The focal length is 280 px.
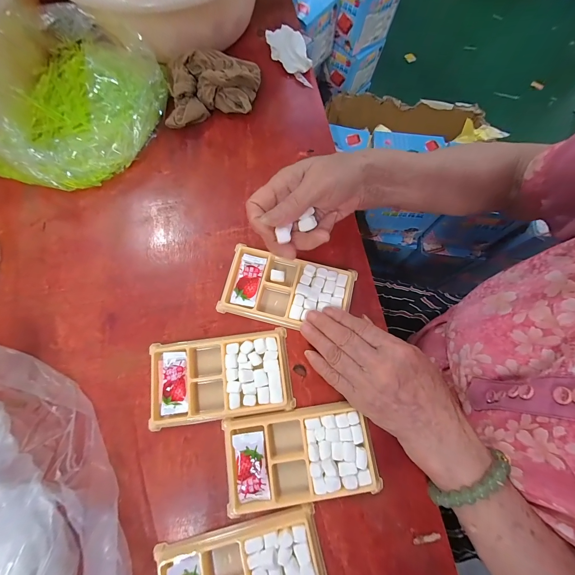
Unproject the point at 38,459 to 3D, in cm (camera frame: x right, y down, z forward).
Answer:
(-22.2, 15.3, 24.8)

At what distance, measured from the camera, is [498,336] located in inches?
10.58

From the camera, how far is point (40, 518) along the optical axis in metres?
0.225

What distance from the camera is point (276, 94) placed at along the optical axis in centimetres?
39.3

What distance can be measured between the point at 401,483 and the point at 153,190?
0.409 m

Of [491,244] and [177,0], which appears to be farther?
[491,244]

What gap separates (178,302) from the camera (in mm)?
302

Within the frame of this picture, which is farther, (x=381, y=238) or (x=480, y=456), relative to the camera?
(x=381, y=238)

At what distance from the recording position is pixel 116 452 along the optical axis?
0.256 metres

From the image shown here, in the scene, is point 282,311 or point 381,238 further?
point 381,238

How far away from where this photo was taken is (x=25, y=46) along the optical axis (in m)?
0.313

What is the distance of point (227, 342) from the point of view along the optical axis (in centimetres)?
28.2

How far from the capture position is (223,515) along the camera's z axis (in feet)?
0.816

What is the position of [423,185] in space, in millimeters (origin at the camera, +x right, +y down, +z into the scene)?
(141, -106, 289)

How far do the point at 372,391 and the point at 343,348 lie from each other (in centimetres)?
4.3

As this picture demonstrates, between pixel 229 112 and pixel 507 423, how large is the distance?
46.2 cm

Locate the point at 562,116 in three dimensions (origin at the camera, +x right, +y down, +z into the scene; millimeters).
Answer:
(1293, -805, 1309)

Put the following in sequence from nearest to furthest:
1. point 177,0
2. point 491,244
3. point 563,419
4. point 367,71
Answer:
point 563,419
point 177,0
point 491,244
point 367,71

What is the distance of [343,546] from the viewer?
24.7 centimetres

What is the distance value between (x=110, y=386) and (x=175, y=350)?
2.85 inches

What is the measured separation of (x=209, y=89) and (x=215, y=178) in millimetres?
111

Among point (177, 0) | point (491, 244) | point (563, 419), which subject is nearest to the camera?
point (563, 419)

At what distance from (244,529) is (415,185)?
0.359 m
